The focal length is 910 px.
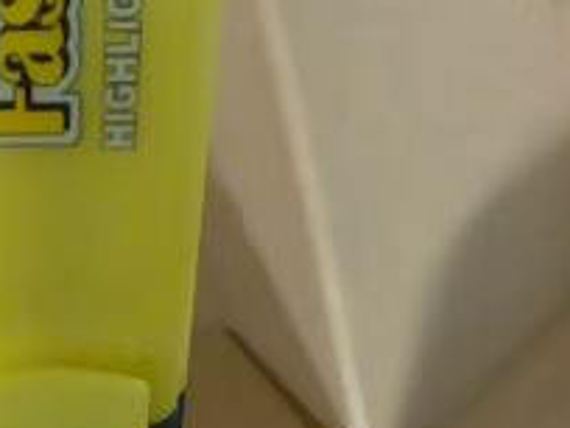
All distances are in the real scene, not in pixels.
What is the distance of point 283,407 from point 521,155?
90mm

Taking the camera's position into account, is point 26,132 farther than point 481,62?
No

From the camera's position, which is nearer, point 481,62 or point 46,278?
point 46,278

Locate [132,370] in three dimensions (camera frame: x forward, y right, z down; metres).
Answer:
(0.073, -0.012, 0.013)

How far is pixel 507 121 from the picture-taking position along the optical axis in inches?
9.84

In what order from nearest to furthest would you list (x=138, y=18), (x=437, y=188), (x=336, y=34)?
(x=138, y=18) → (x=336, y=34) → (x=437, y=188)

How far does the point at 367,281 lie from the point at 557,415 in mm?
61

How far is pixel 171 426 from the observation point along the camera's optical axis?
0.078 m

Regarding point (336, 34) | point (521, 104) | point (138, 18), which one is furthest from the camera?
point (521, 104)

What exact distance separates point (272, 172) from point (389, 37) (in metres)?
0.039

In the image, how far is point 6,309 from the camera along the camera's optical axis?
2.68 inches

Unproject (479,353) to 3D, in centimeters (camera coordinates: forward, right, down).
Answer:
(24.4, 4.6, 3.5)

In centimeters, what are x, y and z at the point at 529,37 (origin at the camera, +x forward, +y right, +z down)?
(25.6, 6.0, -4.6)

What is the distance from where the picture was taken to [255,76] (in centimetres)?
19.4

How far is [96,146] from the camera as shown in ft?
0.212

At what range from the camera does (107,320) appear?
71 mm

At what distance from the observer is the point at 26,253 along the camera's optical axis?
0.218 feet

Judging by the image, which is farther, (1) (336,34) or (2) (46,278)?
(1) (336,34)

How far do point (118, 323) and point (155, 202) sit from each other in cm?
1.1

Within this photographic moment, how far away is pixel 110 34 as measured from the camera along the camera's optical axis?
0.061m

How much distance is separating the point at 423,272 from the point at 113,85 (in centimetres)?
16.9

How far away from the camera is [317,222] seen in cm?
19.7
